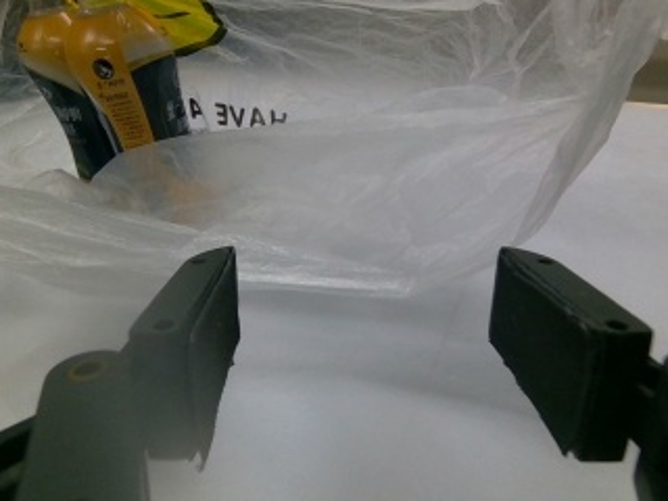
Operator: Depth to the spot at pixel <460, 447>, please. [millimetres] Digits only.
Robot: 174
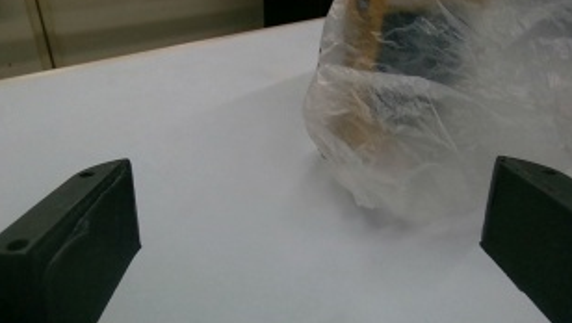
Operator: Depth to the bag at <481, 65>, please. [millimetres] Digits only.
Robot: 212
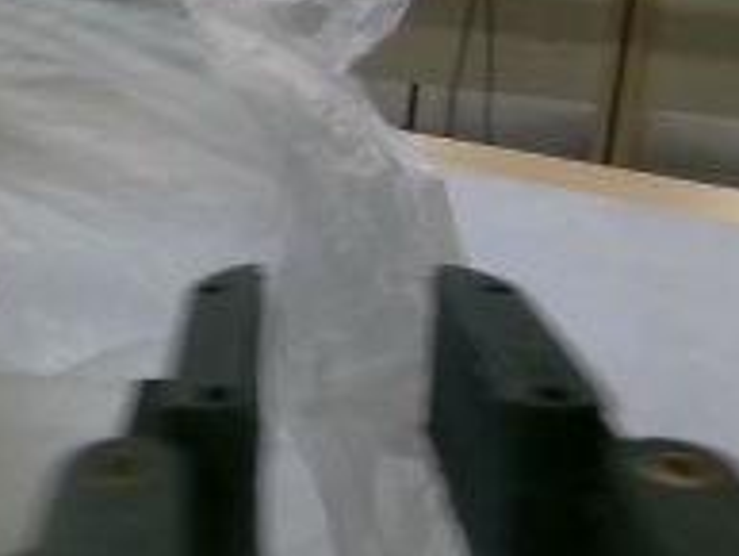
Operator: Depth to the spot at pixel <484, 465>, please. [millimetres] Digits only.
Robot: 84
